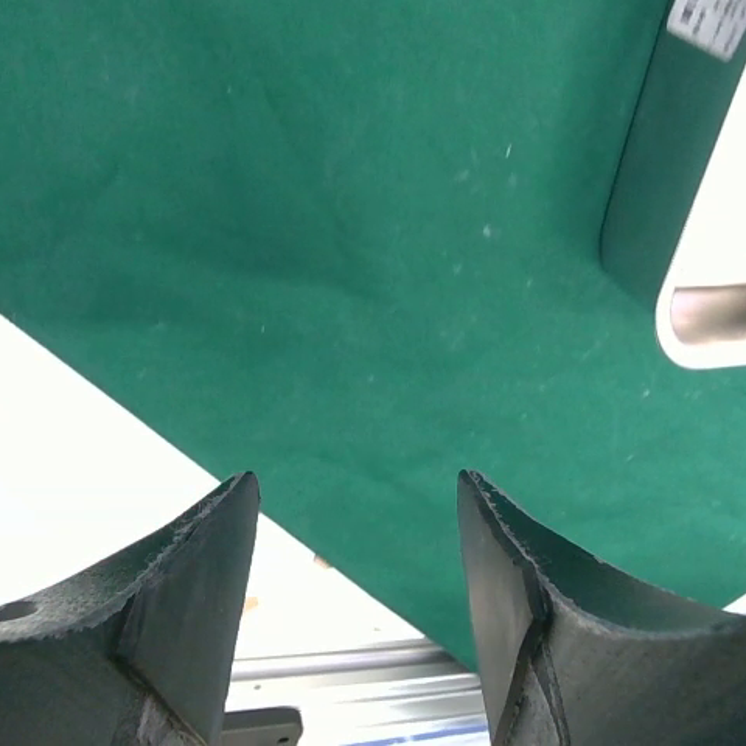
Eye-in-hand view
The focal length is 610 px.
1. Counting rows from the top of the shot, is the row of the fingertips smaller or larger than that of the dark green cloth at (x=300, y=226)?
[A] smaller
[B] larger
B
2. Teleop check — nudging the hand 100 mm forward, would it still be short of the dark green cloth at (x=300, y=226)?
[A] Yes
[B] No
B
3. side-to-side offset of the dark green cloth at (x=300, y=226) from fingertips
18 mm to the left
